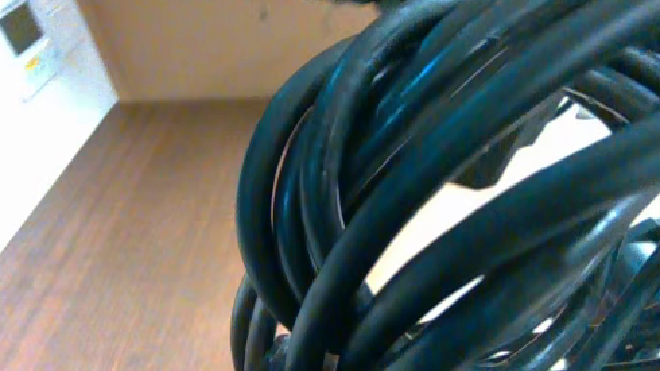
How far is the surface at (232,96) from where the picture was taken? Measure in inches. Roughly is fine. I'd say 36in.
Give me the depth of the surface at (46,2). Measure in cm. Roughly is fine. The camera is 73cm from the surface at (46,2).
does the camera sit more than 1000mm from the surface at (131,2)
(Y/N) N
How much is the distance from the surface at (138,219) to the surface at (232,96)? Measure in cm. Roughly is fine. Roughly 36cm in a straight line.
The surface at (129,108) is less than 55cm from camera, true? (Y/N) N
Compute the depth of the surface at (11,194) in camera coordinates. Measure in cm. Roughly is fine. I'd estimate 64cm.
